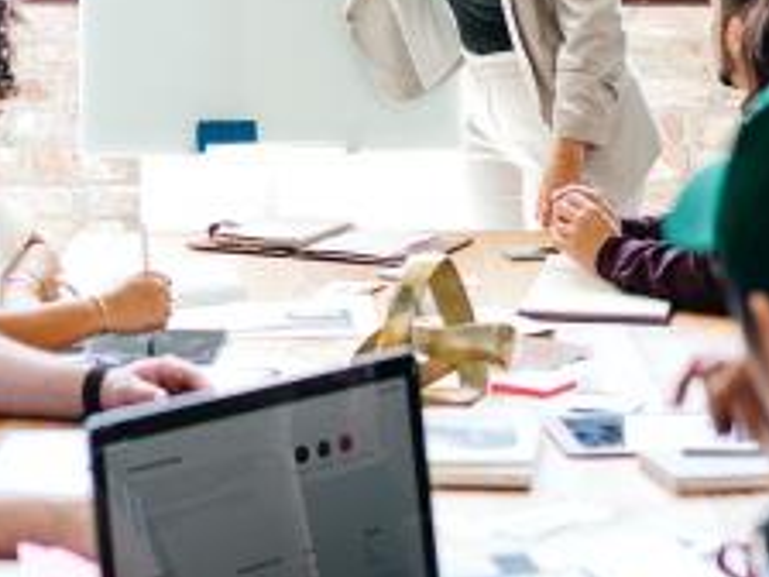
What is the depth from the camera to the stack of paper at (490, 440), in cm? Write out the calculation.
Edges: (426, 446), (542, 446)
Actual size across the line of sight ~ 11.7 cm
Apparent size = 542 - 426 = 116 px
Focal length ~ 2430 px
Distance = focal length * actual size / apparent size = 2430 * 11.7 / 116 = 245.1 cm
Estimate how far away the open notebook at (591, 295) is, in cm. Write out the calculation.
Edges: (540, 265), (669, 324)
Actual size across the line of sight ~ 19.3 cm
Apparent size = sqrt((669 - 540)**2 + (324 - 265)**2) = 142 px
Distance = focal length * actual size / apparent size = 2430 * 19.3 / 142 = 330.3 cm
